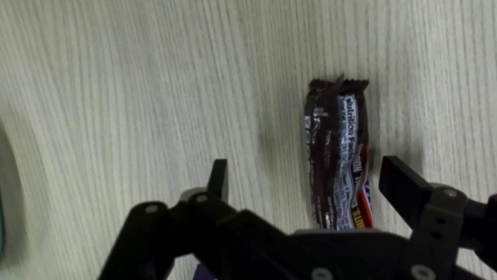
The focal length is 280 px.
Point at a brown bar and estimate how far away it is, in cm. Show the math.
Position in the image: (336, 156)
Endpoints: (307, 153), (368, 151)
Span in the image = sqrt((368 - 307)**2 + (153 - 151)**2) = 61 px
Real span ~ 3.3 cm
Depth = focal length * real span / span in the image = 280 * 3.3 / 61 = 15.1 cm
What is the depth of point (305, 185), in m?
0.188
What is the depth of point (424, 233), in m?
0.086
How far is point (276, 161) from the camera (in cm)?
18.9
